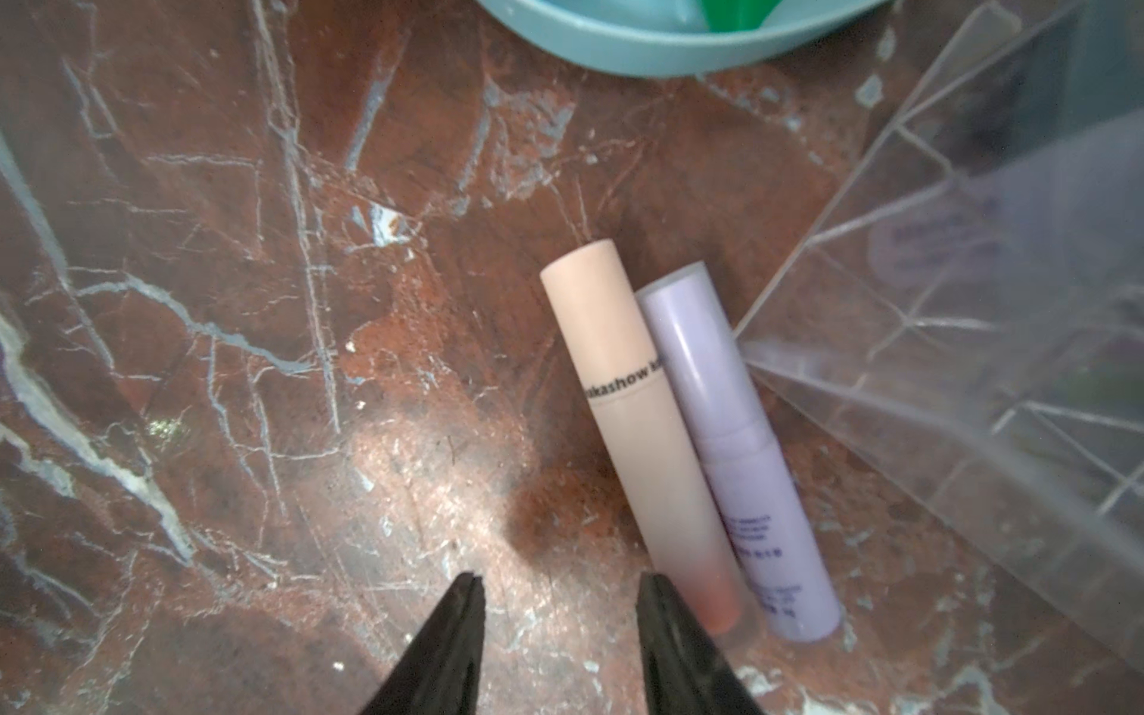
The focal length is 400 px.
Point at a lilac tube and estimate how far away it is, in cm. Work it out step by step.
Pixel: (736, 445)
Edges: (669, 274), (812, 640)
Span in pixels = √((812 − 669)² + (640 − 274)²) = 393 px
Real span ≈ 8.2 cm
Distance from the camera = focal length × real span ÷ span in pixels = 400 × 8.2 ÷ 393 = 8.3 cm
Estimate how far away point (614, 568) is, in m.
0.109
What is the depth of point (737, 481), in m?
0.087
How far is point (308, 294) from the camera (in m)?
0.114
